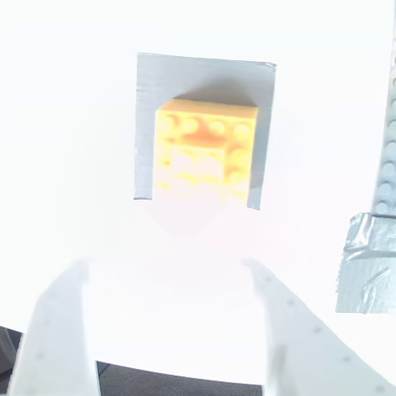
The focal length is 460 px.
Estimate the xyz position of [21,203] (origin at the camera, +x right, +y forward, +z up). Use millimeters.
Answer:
(-81, 194, -3)

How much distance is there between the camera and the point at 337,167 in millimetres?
160

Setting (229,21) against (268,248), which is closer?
(229,21)

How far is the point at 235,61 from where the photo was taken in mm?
152

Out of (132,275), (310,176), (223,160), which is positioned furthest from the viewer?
(132,275)

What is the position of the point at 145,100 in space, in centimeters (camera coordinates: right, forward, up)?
(-1.9, 16.4, 3.6)

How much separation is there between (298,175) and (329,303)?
0.201 ft

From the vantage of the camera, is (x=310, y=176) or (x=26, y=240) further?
(x=26, y=240)

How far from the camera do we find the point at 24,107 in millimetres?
175

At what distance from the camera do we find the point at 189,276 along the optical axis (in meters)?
0.192

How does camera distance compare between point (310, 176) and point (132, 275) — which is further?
point (132, 275)

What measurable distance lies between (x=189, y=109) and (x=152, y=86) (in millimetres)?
22

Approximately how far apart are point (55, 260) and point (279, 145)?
0.382 ft

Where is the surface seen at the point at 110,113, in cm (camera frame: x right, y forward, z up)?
(-3.3, 16.9, 3.2)

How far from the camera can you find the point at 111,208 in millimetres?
185

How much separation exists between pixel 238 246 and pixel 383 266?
6.3 centimetres

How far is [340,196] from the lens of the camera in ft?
0.538

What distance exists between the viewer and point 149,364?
0.220 m

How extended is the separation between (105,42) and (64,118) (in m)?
0.036

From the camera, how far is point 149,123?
167 mm

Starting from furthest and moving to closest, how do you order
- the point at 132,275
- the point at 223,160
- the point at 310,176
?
the point at 132,275 > the point at 310,176 > the point at 223,160

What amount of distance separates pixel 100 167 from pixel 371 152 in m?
0.106

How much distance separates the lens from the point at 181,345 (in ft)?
0.688
